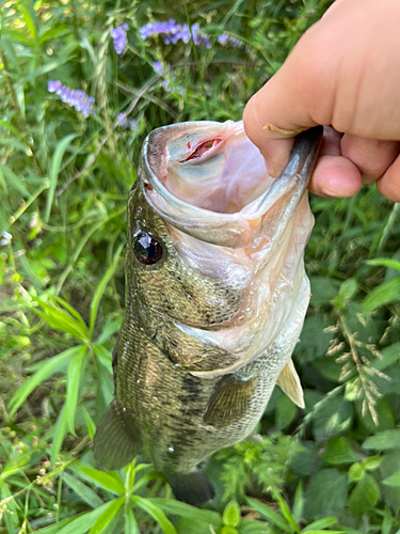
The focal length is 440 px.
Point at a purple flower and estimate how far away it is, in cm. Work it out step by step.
Location: (174, 33)
Endpoints: (141, 28), (209, 40)
Apparent size = √((209 - 141)² + (40 - 28)²) = 69 px
Physical size ≈ 5.2 cm
Distance = focal length · physical size / apparent size = 440 · 5.2 / 69 = 33.2 cm
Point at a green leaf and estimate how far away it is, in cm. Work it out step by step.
Location: (102, 288)
Endpoints: (90, 335), (121, 245)
Apparent size = √((121 - 90)² + (335 - 245)²) = 95 px
Physical size ≈ 6.3 cm
Distance = focal length · physical size / apparent size = 440 · 6.3 / 95 = 29.2 cm
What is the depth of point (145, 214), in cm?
19.9
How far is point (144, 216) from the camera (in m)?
0.200
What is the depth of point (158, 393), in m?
0.254
